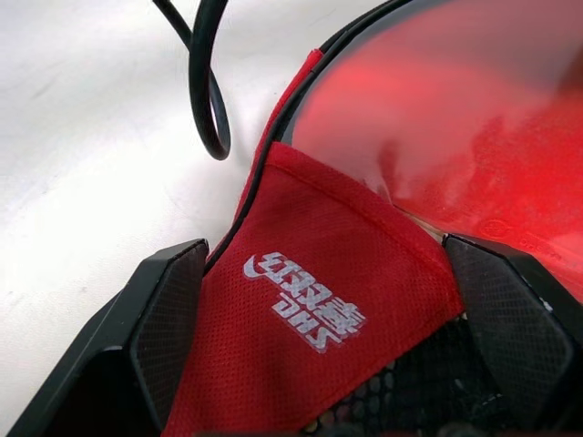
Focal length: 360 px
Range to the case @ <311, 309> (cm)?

Approx. 9.6 centimeters.

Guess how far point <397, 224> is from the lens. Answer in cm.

Approx. 10.0 centimeters.

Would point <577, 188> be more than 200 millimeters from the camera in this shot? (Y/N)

N.

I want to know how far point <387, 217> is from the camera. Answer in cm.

Approx. 10.0 centimeters.

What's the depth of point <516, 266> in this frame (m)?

Approx. 0.072 meters.

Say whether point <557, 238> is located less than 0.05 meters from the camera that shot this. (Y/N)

N.

